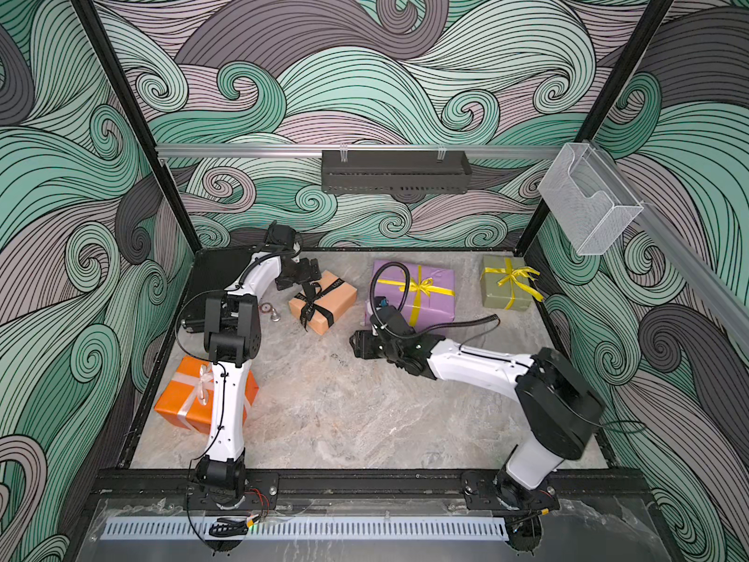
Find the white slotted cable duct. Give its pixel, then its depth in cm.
(157, 528), 71.0 cm
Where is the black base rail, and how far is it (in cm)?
(113, 490), 75.9 cm
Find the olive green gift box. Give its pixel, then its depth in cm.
(505, 281), 105.6 cm
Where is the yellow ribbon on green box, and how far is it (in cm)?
(515, 277), 106.2 cm
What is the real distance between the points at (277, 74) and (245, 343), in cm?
65.5
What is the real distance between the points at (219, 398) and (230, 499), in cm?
22.1
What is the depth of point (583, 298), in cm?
96.5
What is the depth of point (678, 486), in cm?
69.4
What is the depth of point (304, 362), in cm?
95.8
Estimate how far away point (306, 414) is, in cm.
86.1
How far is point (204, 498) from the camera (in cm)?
73.7
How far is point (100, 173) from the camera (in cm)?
79.0
